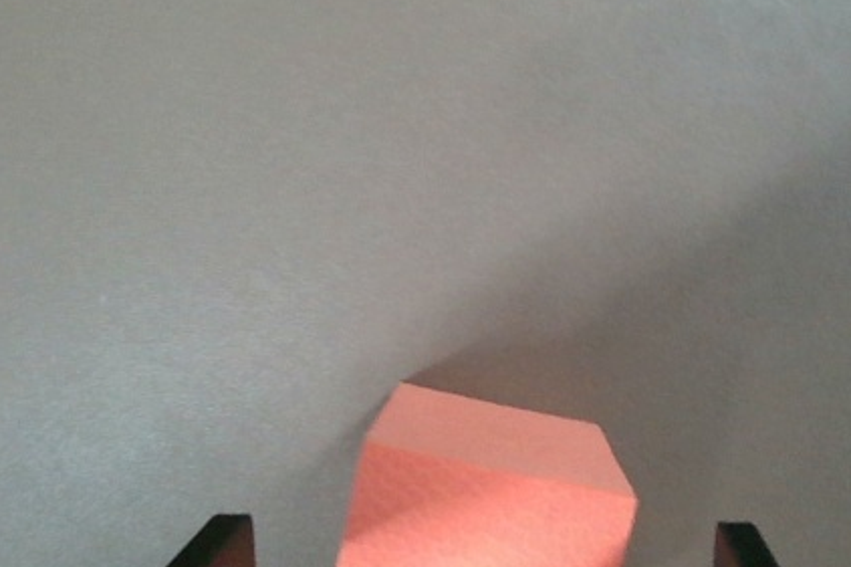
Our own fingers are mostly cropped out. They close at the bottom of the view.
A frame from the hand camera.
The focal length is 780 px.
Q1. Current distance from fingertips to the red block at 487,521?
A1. 8 millimetres.

